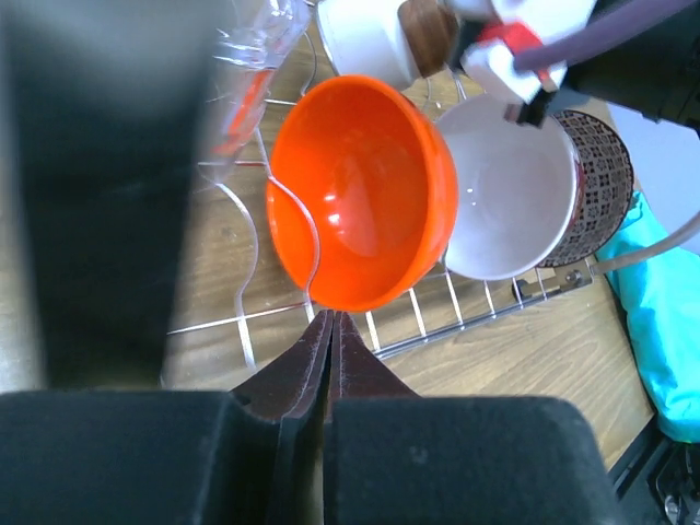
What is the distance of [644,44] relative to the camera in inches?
6.48

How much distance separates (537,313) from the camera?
0.436 m

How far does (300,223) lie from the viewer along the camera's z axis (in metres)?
0.254

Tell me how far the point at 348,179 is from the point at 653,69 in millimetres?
152

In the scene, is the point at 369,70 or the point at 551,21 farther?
the point at 369,70

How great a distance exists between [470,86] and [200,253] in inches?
14.90

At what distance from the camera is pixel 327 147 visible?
0.246 metres

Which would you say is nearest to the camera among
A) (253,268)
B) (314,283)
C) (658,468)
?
(314,283)

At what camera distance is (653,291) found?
516 mm

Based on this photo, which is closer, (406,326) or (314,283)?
(314,283)

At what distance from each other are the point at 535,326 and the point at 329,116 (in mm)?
310

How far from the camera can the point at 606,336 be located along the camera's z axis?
0.506 metres

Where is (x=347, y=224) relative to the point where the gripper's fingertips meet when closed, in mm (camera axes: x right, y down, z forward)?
(3, -45, 109)

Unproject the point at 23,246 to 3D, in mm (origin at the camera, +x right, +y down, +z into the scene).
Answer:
(-157, -10, 202)

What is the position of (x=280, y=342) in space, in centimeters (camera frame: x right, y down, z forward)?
(-4.5, 4.6, 26.5)

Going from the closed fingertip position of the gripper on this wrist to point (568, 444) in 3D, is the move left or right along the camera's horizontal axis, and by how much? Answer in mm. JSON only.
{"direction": "right", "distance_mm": 22}

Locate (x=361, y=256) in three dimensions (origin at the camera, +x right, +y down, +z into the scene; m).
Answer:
(0.005, -0.007, 0.248)

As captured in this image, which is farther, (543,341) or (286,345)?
(543,341)

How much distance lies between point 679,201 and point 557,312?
17.61 inches

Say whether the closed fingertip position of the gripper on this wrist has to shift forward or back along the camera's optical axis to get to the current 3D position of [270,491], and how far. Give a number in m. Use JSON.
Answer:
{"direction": "back", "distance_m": 0.093}

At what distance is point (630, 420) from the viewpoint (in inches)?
19.09

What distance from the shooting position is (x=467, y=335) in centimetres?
36.5

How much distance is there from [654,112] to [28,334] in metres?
0.293

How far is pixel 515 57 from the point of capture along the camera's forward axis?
0.139 metres

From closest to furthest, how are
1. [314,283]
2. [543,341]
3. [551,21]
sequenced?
[551,21] < [314,283] < [543,341]

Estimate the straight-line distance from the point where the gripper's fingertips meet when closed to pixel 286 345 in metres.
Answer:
0.126

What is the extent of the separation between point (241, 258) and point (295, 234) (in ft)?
0.132
